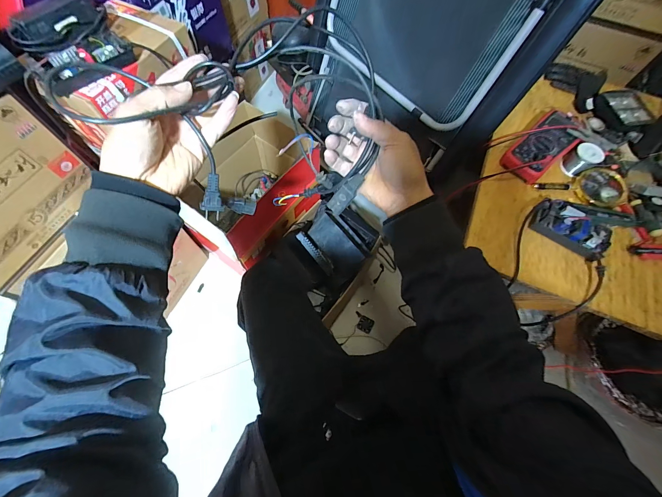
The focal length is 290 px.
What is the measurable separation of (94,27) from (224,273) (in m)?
0.744

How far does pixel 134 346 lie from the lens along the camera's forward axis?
0.274 metres

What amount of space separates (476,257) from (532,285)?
10.67 inches

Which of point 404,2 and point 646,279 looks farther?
point 404,2

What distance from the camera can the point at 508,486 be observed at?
0.220 metres

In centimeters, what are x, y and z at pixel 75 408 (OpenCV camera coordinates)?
(-19.2, 12.0, 22.1)

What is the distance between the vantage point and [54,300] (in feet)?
0.744

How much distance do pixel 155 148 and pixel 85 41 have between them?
0.606 metres

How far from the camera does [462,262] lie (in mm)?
339

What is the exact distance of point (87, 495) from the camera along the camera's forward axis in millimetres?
198

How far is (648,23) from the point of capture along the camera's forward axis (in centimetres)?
70.6

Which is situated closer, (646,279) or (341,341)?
(646,279)

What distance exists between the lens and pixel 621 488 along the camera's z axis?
200mm

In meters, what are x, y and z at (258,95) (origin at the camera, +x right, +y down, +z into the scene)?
(-0.355, -0.751, 1.441)

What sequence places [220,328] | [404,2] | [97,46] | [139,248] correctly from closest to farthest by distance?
[139,248]
[97,46]
[404,2]
[220,328]

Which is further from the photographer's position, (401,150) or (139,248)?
(401,150)

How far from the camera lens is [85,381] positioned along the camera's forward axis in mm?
231

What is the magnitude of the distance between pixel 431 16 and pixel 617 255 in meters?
0.635

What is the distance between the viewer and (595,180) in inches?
23.96

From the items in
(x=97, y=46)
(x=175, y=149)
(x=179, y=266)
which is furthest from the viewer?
(x=179, y=266)

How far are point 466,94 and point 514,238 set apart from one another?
0.341 meters

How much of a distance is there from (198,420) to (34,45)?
1.006 meters

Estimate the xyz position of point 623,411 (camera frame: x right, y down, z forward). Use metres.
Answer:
(0.912, 0.507, 0.918)
